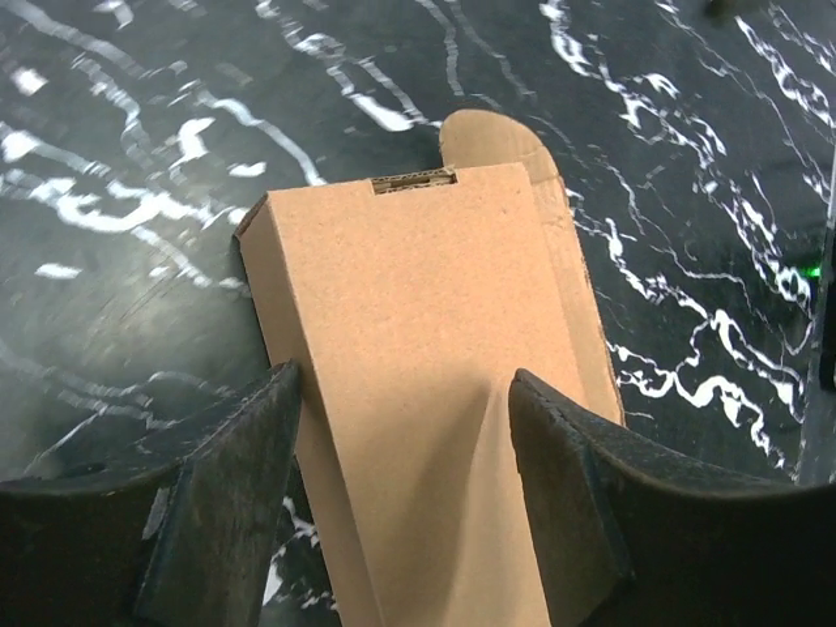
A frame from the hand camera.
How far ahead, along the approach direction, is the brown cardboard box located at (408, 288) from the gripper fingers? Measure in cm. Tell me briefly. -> Something like 1.9 centimeters.
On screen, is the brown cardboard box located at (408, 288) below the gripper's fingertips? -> No.
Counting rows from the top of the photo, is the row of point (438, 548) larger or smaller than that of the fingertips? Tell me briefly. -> The row number is larger for point (438, 548).
